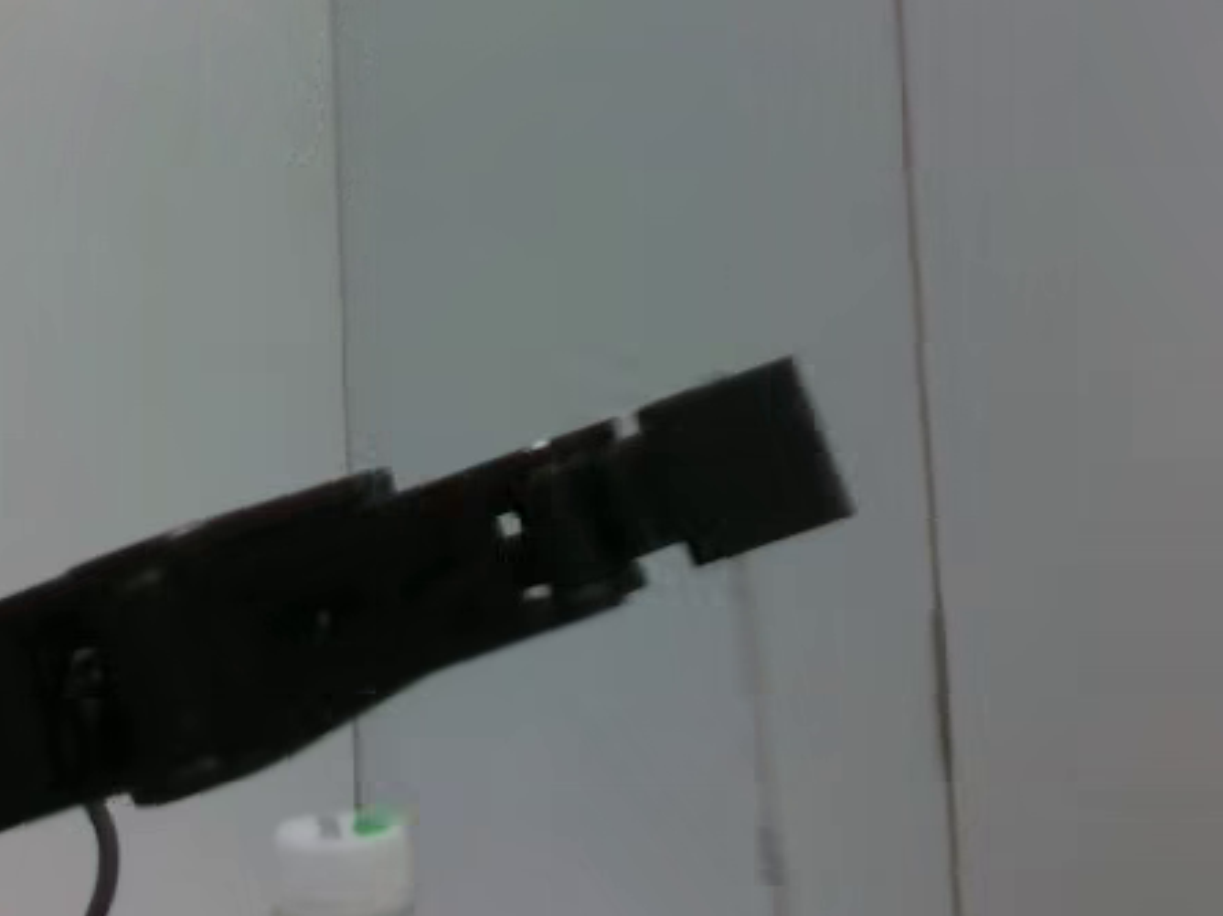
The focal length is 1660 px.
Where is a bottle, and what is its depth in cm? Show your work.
Position in the image: (335, 887)
Opposite edges: (272, 881), (415, 881)
Span in pixels = 415 - 272 = 143 px
Physical span ≈ 3.3 cm
Distance from the camera = focal length · physical span / span in pixels = 1660 · 3.3 / 143 = 38.3 cm
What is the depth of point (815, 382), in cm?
58.4
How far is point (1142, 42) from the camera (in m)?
0.470
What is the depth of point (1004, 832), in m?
0.512
